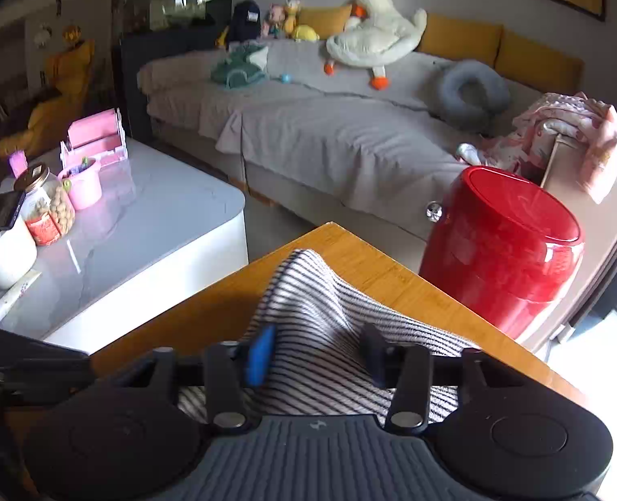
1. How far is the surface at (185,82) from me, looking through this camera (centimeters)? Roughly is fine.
About 165 cm.
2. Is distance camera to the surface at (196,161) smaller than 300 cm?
Yes.
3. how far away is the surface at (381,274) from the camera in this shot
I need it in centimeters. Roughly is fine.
About 26 cm.
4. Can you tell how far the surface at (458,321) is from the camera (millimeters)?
About 223 mm.
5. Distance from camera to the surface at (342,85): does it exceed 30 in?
Yes.
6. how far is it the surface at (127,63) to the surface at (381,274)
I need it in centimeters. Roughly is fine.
About 236 cm.
